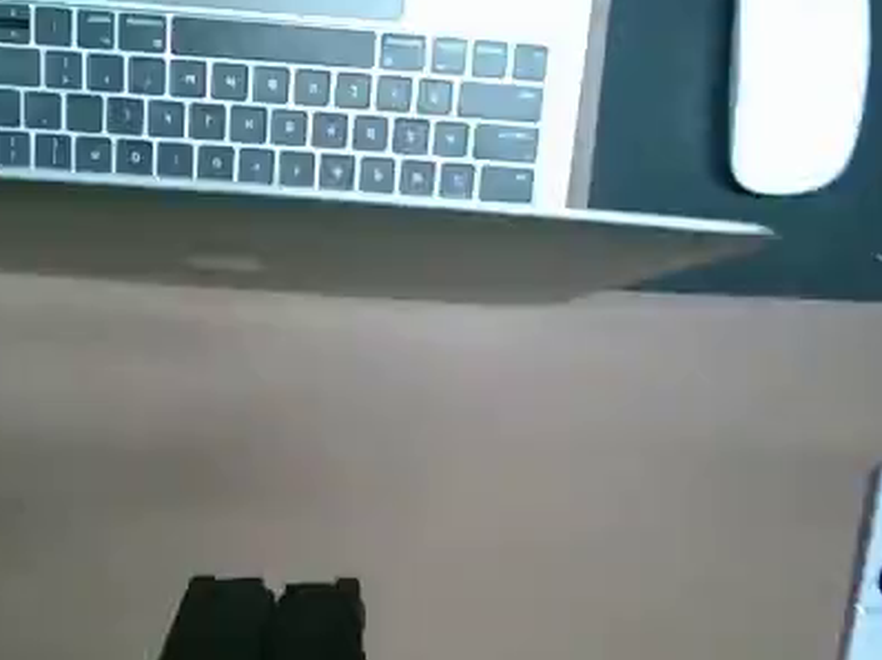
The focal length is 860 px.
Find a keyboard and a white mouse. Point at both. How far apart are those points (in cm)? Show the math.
Keyboard: at (67, 89), depth: about 39.5 cm
White mouse: at (801, 49), depth: about 37.9 cm
Difference in the image plane: about 33.2 cm
Depth difference = 39.5 - 37.9 = 1.6 cm
Total distance = sqrt(difference in the image plane^2 + depth difference^2) = sqrt(33.2^2 + 1.6^2) = 33.2 cm
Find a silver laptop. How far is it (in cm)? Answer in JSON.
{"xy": [309, 7], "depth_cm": 38.9}
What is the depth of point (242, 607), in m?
0.13
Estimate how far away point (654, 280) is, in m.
0.42
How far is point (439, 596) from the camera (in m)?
0.46
